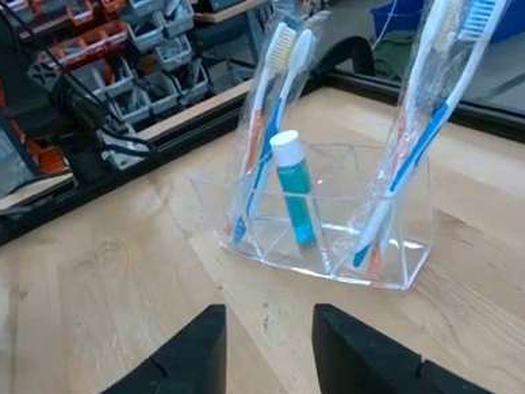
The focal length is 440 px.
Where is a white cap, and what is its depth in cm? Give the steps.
Location: (286, 144)
Opposite edges: (282, 131), (291, 165)
Apparent span = sqrt((291 - 282)^2 + (165 - 131)^2) = 35 px
Real span: about 2.7 cm
Depth = focal length * real span / apparent span = 440 * 2.7 / 35 = 33.9 cm
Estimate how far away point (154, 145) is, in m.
0.635
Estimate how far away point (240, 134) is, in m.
0.363
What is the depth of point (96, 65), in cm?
207.9
